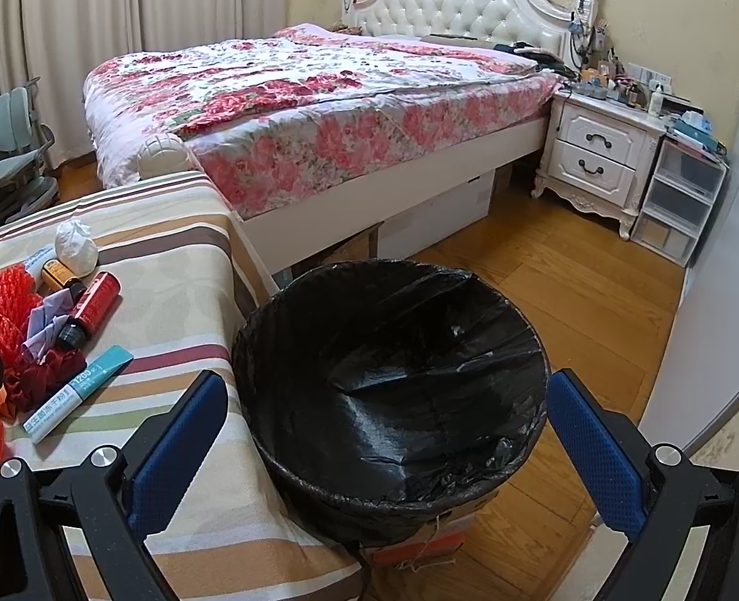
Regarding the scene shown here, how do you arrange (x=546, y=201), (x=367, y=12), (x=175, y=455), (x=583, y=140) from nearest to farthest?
1. (x=175, y=455)
2. (x=583, y=140)
3. (x=546, y=201)
4. (x=367, y=12)

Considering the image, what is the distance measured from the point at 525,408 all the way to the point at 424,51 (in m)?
1.678

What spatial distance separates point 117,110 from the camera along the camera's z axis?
811mm

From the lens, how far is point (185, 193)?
406 mm

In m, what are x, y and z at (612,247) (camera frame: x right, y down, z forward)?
(1.071, -0.216, 1.459)

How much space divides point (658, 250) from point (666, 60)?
38.68 inches

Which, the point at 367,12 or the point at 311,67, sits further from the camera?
the point at 367,12

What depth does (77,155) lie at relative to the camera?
2106 mm

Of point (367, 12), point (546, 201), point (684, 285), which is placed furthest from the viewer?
point (367, 12)

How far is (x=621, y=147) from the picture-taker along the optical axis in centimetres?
130.6

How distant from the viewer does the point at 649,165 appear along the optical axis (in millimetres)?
1254

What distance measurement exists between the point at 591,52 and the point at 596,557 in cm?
210.4

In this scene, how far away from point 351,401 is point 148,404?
25.5 centimetres

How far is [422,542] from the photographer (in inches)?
22.23

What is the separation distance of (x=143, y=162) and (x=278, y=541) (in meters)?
0.594

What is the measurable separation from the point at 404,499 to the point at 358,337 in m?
0.223

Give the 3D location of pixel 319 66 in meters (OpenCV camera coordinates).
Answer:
(-0.164, -0.714, 1.033)

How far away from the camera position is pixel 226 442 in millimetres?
192

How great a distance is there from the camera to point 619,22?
1.278m

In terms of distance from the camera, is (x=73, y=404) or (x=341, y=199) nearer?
(x=73, y=404)

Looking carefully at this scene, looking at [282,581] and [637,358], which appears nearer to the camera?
[282,581]

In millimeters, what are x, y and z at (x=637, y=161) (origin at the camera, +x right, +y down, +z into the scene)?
(1136, -567, 1281)

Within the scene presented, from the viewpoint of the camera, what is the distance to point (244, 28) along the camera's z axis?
2429 mm
